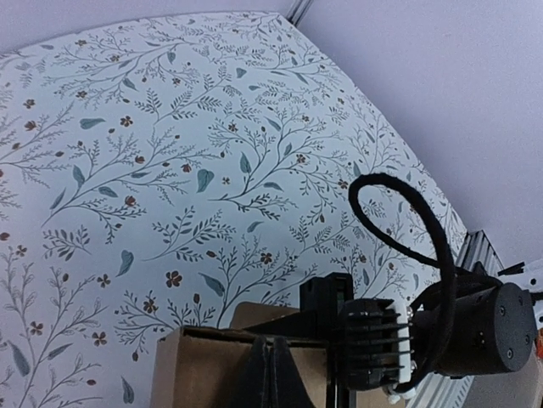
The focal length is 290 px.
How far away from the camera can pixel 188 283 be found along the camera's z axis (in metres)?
0.268

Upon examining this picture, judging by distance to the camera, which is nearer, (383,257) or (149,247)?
(149,247)

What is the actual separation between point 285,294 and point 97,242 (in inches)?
8.03

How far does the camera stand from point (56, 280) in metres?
0.212

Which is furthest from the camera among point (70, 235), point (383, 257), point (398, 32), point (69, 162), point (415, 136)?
point (415, 136)

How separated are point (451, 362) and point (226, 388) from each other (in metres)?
0.152

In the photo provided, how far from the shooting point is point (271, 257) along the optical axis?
0.320m

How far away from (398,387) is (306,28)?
0.808 meters

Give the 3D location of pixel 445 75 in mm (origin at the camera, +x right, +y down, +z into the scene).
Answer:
(379, -266, 501)

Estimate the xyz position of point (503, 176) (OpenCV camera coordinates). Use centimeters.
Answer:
(51.6, -5.2, 49.1)

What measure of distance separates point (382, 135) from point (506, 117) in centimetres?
28.4

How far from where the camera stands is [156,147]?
0.322 metres

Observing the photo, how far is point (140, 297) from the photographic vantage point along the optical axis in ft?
0.795

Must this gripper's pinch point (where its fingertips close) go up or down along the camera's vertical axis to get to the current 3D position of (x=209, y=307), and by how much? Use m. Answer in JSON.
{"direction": "down", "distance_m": 0.052}

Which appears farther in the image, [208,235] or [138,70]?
[138,70]

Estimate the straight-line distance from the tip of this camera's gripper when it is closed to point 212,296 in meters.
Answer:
0.193

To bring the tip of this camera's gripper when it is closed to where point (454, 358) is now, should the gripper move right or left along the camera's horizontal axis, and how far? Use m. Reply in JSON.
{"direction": "right", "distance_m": 0.113}

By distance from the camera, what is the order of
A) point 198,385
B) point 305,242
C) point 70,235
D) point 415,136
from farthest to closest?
1. point 415,136
2. point 305,242
3. point 70,235
4. point 198,385

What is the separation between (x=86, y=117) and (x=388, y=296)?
45.9 centimetres

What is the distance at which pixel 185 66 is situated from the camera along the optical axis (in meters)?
0.406

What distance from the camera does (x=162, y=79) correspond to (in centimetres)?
37.5

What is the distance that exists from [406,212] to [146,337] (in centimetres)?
43.5

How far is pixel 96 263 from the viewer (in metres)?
0.237

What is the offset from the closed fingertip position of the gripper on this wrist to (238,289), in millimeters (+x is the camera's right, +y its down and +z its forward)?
(-31, 39, 194)

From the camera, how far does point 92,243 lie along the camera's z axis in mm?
244

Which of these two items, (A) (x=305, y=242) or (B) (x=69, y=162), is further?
(A) (x=305, y=242)

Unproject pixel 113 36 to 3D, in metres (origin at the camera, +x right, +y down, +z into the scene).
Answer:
(-0.257, -0.269, 0.377)
